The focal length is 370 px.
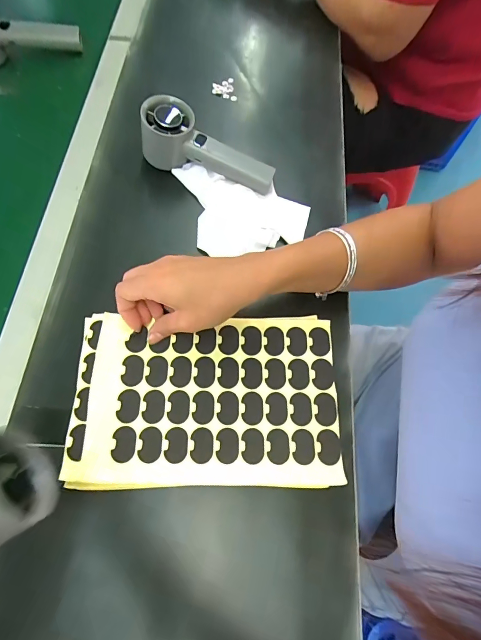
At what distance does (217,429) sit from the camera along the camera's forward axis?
12.77 inches

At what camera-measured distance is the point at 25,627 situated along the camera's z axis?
0.268 m

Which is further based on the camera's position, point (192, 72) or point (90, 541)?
point (192, 72)

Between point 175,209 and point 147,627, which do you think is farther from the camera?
point 175,209

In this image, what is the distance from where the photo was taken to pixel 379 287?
1.248ft

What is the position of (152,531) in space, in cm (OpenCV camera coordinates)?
(-8.0, 19.3, 33.7)

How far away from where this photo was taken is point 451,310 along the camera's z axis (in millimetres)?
224

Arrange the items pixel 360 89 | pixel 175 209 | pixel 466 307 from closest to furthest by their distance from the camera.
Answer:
pixel 466 307, pixel 175 209, pixel 360 89

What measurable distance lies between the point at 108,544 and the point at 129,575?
3.1cm

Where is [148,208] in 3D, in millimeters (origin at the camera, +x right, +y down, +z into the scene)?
(-104, -127, 419)

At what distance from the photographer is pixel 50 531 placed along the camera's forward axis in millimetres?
310

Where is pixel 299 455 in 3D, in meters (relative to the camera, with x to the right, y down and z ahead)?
(0.051, 0.118, 0.320)

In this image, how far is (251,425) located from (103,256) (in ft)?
0.730

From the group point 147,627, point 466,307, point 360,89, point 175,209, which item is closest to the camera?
point 466,307

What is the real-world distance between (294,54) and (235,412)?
53.1 cm

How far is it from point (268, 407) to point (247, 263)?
13.0 centimetres

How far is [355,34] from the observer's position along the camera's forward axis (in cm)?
55.4

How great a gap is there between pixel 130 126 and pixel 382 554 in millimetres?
536

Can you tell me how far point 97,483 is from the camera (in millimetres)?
298

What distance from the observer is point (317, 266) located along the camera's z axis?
328mm

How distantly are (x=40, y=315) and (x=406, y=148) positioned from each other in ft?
2.533

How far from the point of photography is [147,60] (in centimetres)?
49.8
